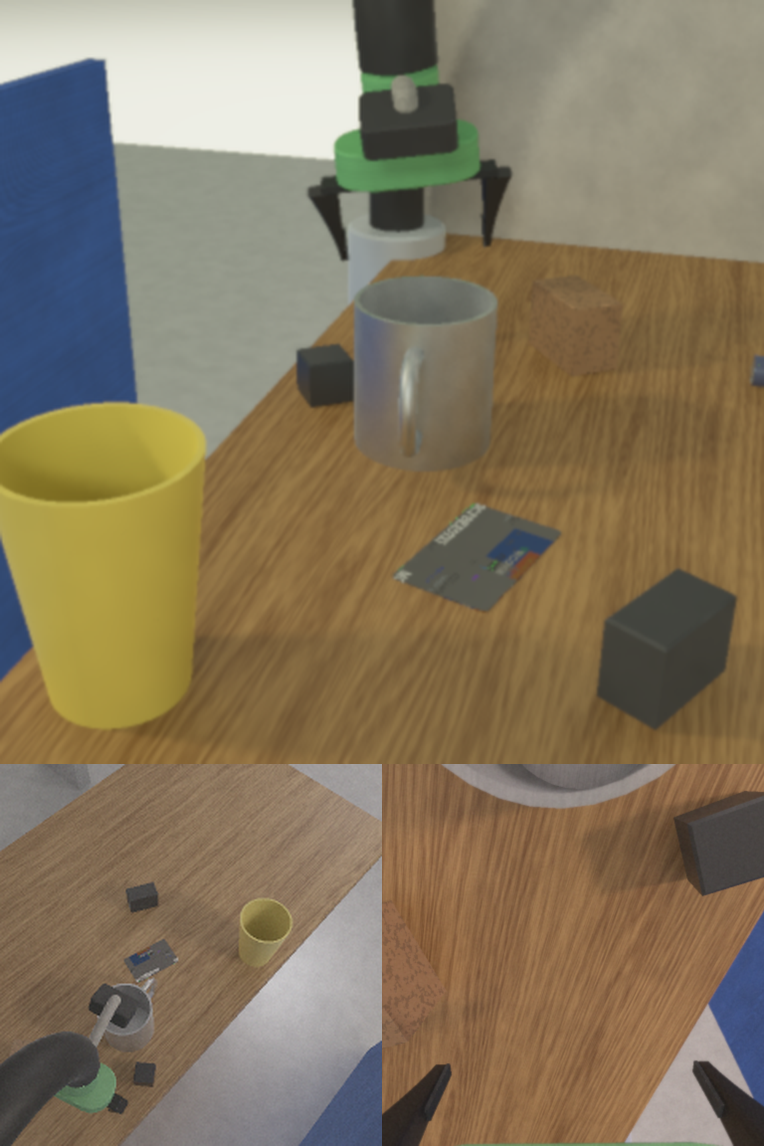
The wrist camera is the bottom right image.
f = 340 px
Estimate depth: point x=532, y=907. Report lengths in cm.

That's 18.5 cm.

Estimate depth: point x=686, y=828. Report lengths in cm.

That's 13.7 cm.

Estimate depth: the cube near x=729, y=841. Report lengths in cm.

That's 13.5 cm.

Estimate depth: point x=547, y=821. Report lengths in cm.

That's 16.5 cm.

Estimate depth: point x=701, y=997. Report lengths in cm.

That's 20.2 cm.

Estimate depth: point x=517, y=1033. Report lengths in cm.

That's 22.5 cm.

